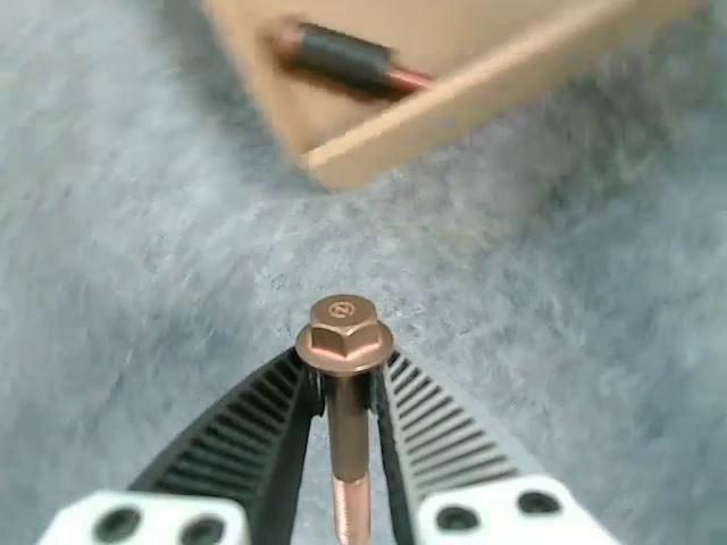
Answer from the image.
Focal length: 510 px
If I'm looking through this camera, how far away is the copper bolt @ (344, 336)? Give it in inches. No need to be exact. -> 4 inches.
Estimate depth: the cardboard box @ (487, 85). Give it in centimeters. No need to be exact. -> 16 centimeters.
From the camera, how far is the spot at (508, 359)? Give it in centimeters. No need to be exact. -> 20 centimeters.
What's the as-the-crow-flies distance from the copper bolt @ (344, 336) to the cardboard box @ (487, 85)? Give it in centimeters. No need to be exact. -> 9 centimeters.
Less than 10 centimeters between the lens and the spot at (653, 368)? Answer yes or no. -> No.
